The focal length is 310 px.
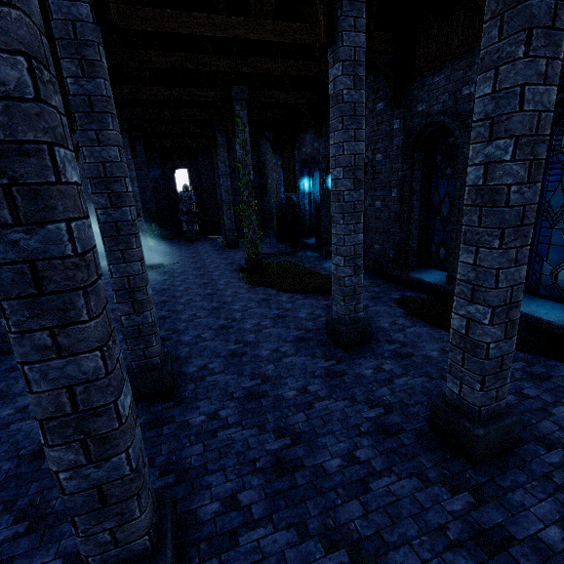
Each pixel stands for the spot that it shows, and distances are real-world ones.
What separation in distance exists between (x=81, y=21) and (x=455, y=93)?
748cm

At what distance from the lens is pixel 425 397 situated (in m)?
4.87

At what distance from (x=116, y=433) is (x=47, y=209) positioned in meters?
1.53

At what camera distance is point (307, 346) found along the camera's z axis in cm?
669

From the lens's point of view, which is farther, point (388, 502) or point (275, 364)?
point (275, 364)

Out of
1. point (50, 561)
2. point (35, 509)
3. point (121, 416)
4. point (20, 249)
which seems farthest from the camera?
point (35, 509)

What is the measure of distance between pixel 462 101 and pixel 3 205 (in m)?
8.72

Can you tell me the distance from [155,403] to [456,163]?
8.05 meters

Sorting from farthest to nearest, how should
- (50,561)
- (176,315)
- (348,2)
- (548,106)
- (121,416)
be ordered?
1. (176,315)
2. (348,2)
3. (50,561)
4. (548,106)
5. (121,416)

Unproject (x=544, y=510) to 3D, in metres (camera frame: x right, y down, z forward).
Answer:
(2.64, 2.30, 3.12)

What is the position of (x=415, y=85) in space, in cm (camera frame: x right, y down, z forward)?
(359, -529, 837)

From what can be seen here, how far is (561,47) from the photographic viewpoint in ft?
8.74

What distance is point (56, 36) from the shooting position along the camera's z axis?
3857 mm

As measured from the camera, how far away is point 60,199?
175 centimetres

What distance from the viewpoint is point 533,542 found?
286 cm

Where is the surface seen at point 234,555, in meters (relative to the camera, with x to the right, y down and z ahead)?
(-0.44, 2.57, 2.93)

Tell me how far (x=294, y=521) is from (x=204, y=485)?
114 centimetres

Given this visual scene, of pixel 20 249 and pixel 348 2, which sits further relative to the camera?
pixel 348 2

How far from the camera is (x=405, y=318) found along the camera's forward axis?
25.4ft

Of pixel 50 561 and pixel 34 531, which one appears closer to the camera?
pixel 50 561

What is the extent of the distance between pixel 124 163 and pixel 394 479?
17.7 feet

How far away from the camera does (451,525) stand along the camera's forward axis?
305 centimetres

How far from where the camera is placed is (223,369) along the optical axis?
606 cm
